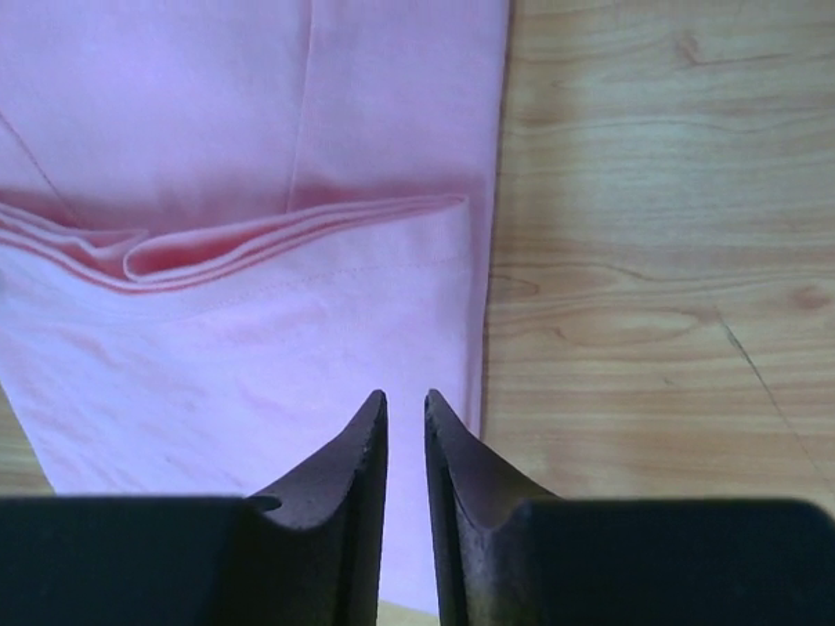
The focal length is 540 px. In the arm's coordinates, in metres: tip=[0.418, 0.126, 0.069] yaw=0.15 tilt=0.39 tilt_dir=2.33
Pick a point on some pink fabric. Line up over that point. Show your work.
Pink fabric: at (232, 196)
Going straight down, the gripper lands at: (436, 323)
Gap right in the image ≈ -0.069 m
Gap up in the image ≈ 0.041 m
Image right, in the arm's axes = (cos(yaw), sin(yaw)) = (cos(0.15), sin(0.15)) = (0.989, 0.149)
Image up, in the arm's axes = (-sin(yaw), cos(yaw)) = (-0.149, 0.989)
Move = gap right · image right + gap up · image up = -0.069 · (0.989, 0.149) + 0.041 · (-0.149, 0.989) = (-0.074, 0.030) m
Target = tip + move = (0.418, 0.126) + (-0.074, 0.030) = (0.344, 0.156) m
Distance to move = √((-0.074)² + 0.030²) = 0.080 m
Lined up before moving (within 0.02 m)? 0.080 ≥ 0.02, so no
